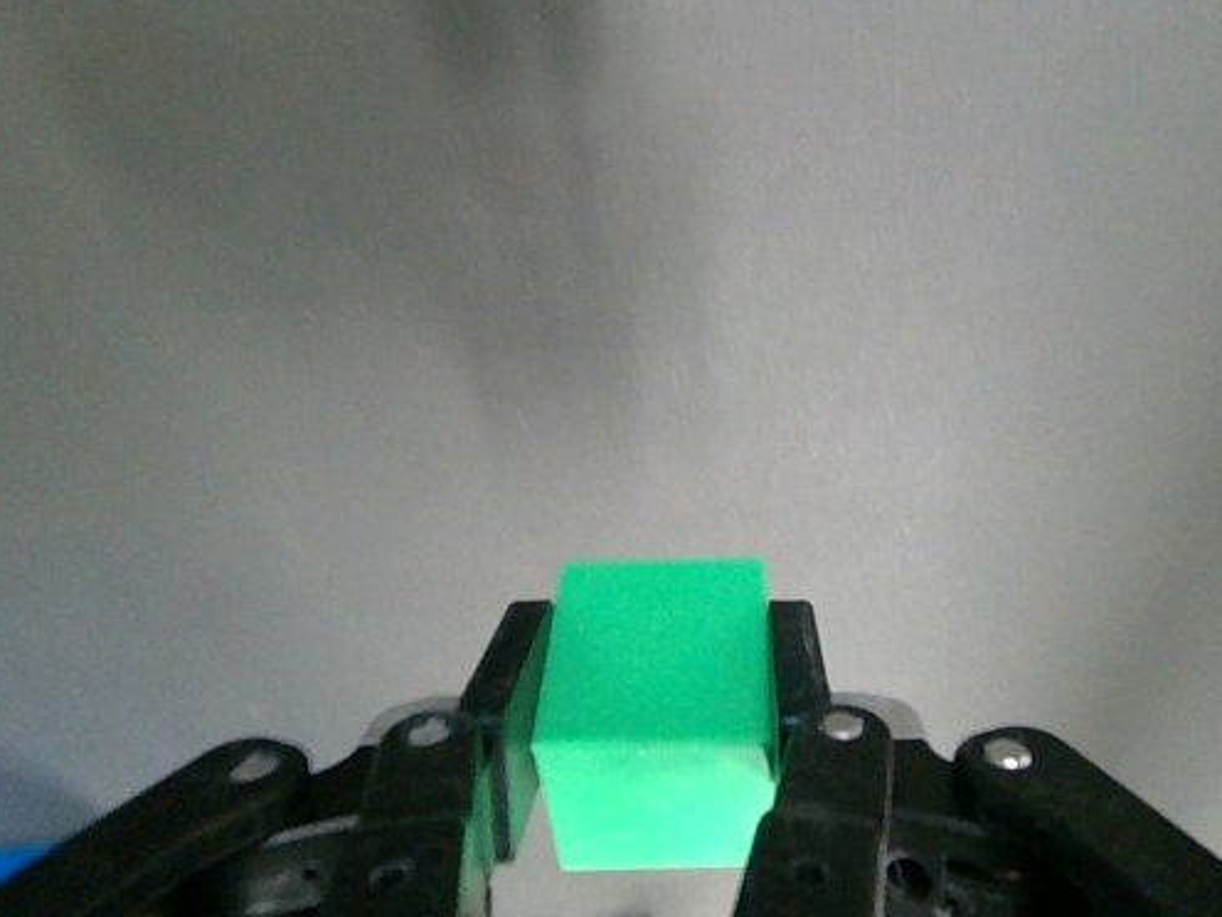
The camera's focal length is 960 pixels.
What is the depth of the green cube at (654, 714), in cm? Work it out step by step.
Physical span ≈ 4.5 cm
Opposite edges: (651, 562), (658, 868)
Span in the image = √((658 - 651)² + (868 - 562)²) = 306 px
Distance from the camera = focal length × physical span / span in the image = 960 × 4.5 / 306 = 14.1 cm
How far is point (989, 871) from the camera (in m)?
0.104
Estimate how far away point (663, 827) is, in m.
0.140
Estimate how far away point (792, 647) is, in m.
0.142
